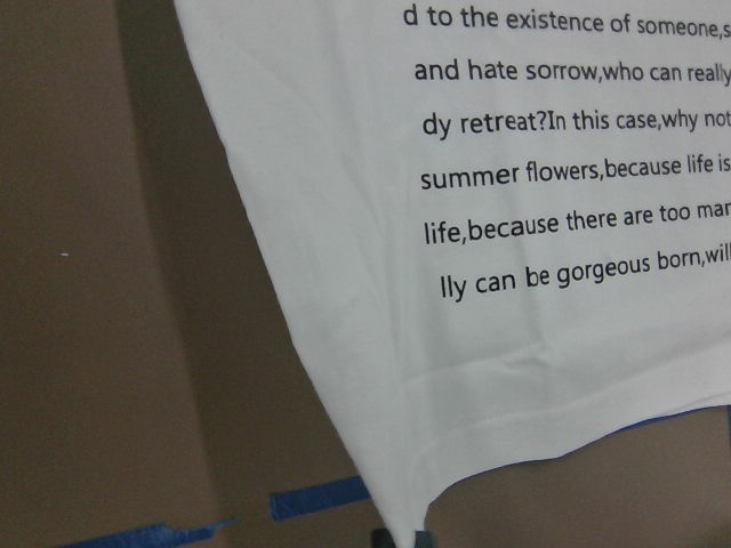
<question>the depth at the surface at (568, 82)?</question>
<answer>Roughly 23.7cm.</answer>
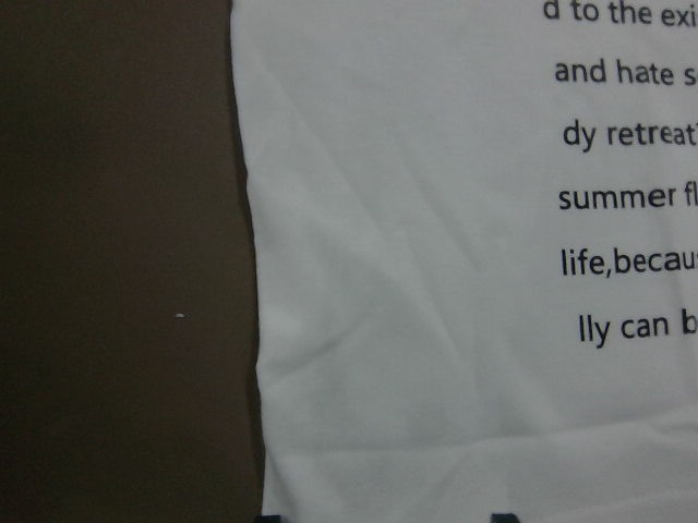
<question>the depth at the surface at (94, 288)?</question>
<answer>Roughly 14.7cm.</answer>
